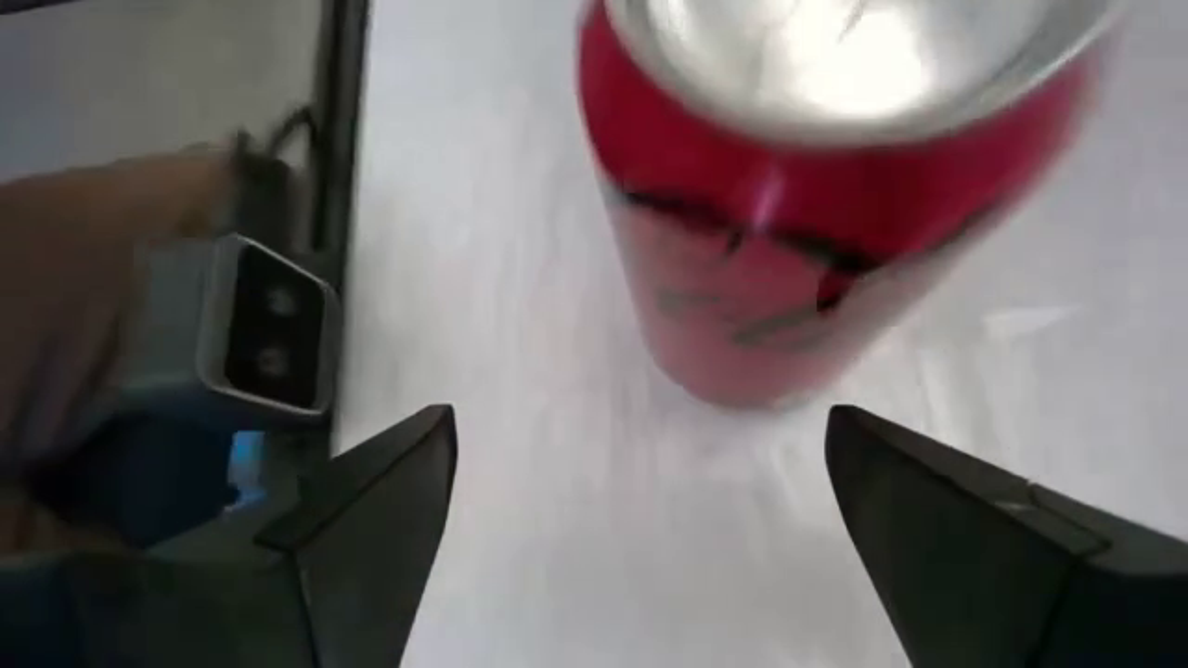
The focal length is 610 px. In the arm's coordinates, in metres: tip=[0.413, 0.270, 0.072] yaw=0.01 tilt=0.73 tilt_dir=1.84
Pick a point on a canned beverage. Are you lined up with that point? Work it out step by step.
Canned beverage: pixel (823, 130)
Spot straight below the gripper: (680, 475)
Error right in the image: about 0.026 m
Error up in the image: about 0.024 m
Image right, in the arm's axes = (cos(yaw), sin(yaw)) = (cos(0.01), sin(0.01)) = (1.000, 0.010)
Image up, in the arm's axes = (-sin(yaw), cos(yaw)) = (-0.010, 1.000)
Move = error right * image right + error up * image up = 0.026 * (1.000, 0.010) + 0.024 * (-0.010, 1.000) = (0.026, 0.024) m
New position = tip + move = (0.413, 0.270) + (0.026, 0.024) = (0.439, 0.294) m
Length of the move = sqrt(0.026^2 + 0.024^2) = 0.035 m
Lined up (within 0.02 m)? 0.035 >= 0.02, so no
